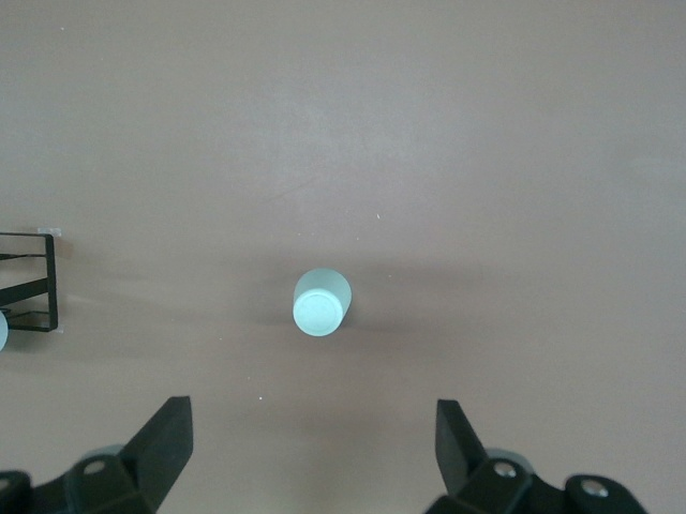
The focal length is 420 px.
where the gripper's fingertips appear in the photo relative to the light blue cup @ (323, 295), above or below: Below.
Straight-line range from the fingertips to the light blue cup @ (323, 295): 30.5 centimeters.
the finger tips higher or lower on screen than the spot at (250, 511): Higher.
